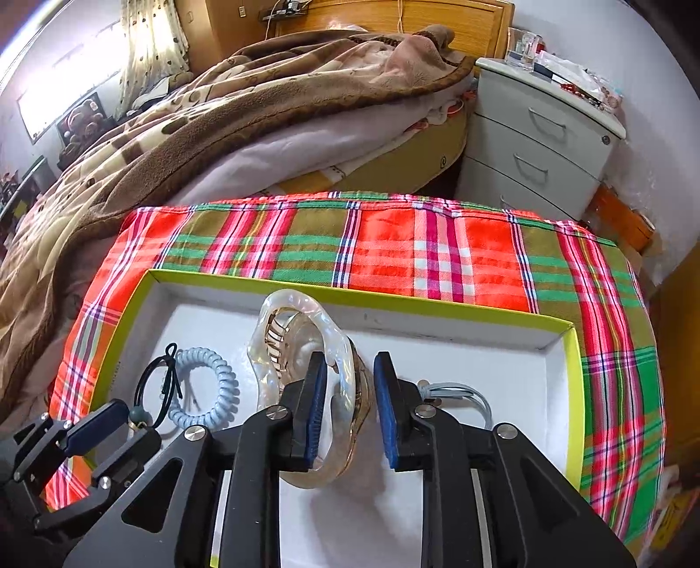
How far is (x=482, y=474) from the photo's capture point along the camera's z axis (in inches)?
2.39

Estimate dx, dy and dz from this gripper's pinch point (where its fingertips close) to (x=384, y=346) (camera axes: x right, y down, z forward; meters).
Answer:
(0.019, -0.007, 0.016)

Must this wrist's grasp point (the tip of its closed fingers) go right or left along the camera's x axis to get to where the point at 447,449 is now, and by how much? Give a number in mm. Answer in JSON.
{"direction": "right", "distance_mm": 25}

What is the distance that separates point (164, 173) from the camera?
0.309m

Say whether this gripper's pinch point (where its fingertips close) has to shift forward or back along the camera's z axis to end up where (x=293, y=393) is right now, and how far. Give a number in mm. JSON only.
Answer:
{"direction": "back", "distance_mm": 38}

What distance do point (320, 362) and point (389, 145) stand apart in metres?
0.505

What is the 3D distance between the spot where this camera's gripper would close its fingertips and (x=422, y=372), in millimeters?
40

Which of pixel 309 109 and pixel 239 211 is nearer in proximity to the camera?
pixel 239 211

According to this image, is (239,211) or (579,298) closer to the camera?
(579,298)

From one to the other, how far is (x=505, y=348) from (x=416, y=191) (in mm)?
588

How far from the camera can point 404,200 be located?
0.201 metres

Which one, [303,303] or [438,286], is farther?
[438,286]

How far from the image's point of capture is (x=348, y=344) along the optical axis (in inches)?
4.18

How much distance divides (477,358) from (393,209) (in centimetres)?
12.5

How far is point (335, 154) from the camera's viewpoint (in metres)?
0.407

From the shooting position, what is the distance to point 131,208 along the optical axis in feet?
0.968

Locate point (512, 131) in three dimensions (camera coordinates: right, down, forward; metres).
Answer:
(0.414, -0.407, 0.492)

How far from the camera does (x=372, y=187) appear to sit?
52.5 cm

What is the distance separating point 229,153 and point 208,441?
394 millimetres

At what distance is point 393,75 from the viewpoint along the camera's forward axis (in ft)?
1.463

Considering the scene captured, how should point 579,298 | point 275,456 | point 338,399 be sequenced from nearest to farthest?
point 275,456 → point 338,399 → point 579,298

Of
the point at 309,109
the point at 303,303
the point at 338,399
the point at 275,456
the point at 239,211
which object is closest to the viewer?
the point at 275,456

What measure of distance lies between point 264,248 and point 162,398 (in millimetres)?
129

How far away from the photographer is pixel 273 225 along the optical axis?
0.667 feet

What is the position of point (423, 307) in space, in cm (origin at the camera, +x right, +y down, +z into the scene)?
(3.7, 0.7, 12.8)

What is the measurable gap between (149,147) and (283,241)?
610 mm

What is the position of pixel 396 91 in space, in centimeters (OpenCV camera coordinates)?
(8.7, -36.4, 37.8)
